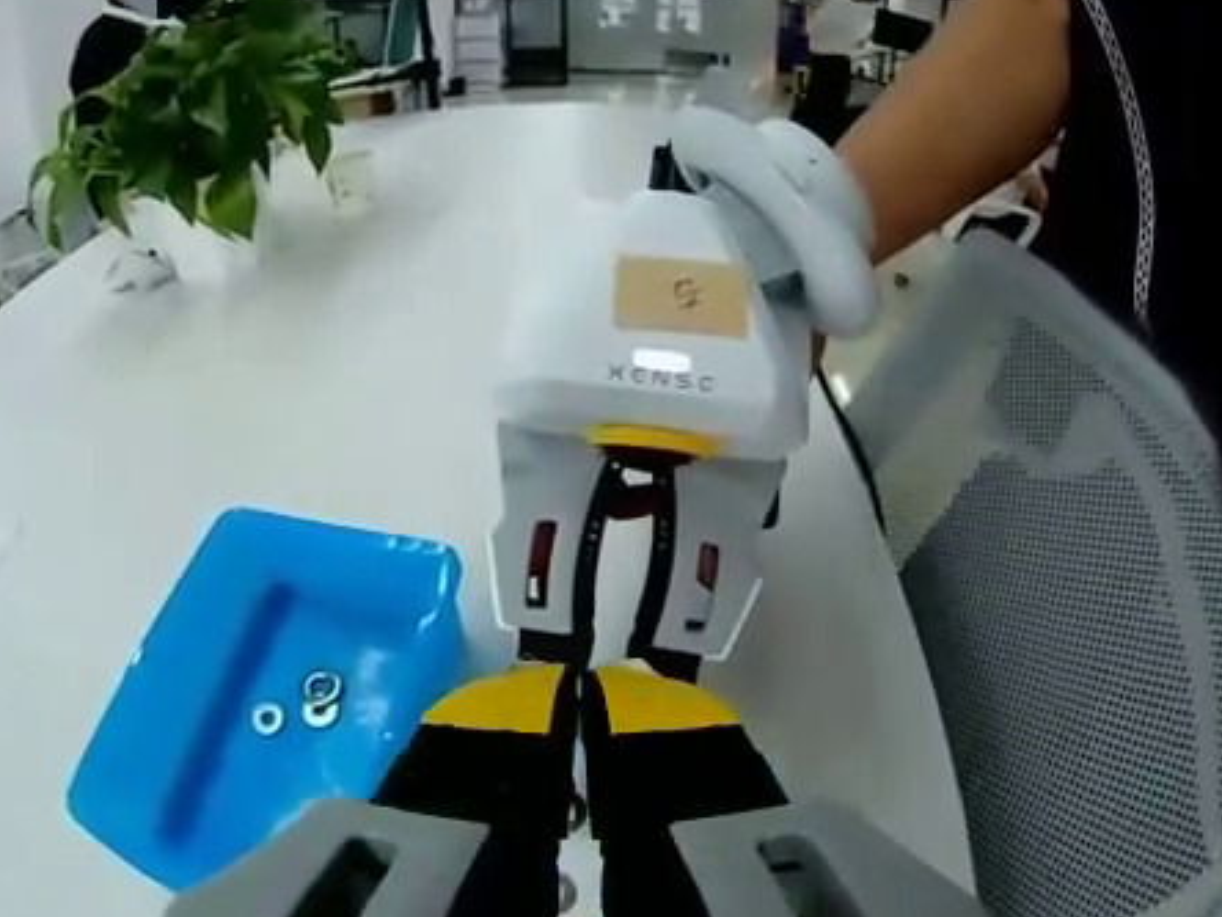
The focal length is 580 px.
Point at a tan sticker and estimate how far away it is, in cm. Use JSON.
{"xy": [659, 293], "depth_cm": 10.9}
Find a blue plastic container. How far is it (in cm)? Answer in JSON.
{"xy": [183, 786], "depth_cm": 16.3}
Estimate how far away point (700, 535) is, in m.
0.163
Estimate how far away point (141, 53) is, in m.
0.420
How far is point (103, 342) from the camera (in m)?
0.479
